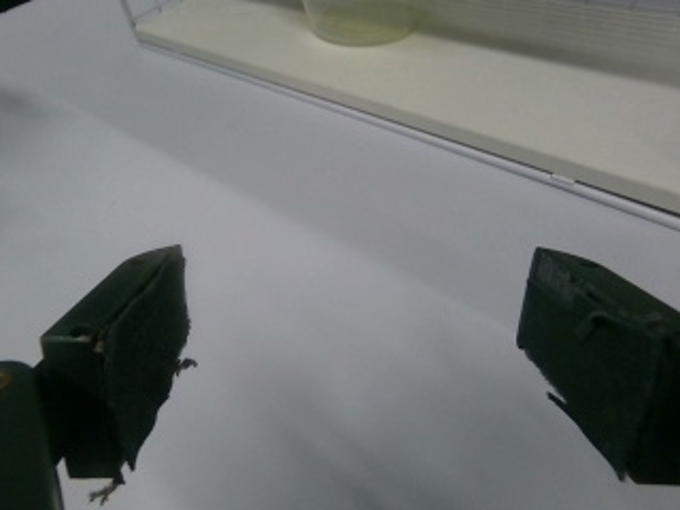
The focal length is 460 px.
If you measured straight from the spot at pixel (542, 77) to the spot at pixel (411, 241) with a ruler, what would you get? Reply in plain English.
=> Estimated: 128 mm.
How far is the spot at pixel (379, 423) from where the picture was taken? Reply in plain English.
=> Roughly 154 mm.
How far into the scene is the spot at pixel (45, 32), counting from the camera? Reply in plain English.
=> Around 404 mm.
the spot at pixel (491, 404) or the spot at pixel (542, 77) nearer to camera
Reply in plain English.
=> It looks like the spot at pixel (491, 404) is nearer.
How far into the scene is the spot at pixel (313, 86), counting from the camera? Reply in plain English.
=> 277 mm or so.
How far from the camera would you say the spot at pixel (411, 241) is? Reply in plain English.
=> 206 mm, roughly.
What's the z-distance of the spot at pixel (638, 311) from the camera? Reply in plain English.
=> The spot at pixel (638, 311) sits about 73 mm away.
